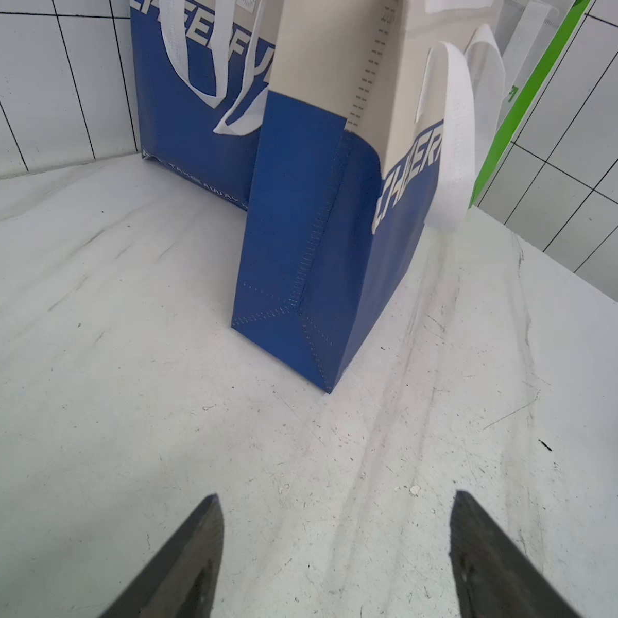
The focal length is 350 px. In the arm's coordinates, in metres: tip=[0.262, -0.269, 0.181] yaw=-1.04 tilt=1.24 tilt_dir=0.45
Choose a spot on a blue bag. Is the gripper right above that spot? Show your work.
Blue bag: at (363, 170)
Where the gripper would land: (262, 592)
Offset right in the image: about 0.017 m
Offset up in the image: about 0.152 m
Image right, in the arm's axes = (cos(yaw), sin(yaw)) = (cos(-1.04), sin(-1.04)) = (0.506, -0.862)
Image up, in the arm's axes = (-sin(yaw), cos(yaw)) = (0.862, 0.506)
Move = offset right * image right + offset up * image up = 0.017 * (0.506, -0.862) + 0.152 * (0.862, 0.506) = (0.140, 0.062) m
Target = tip + move = (0.262, -0.269) + (0.140, 0.062) = (0.402, -0.207) m
Length of the move = sqrt(0.140^2 + 0.062^2) = 0.153 m
Lined up (within 0.02 m)? 0.153 >= 0.02, so no
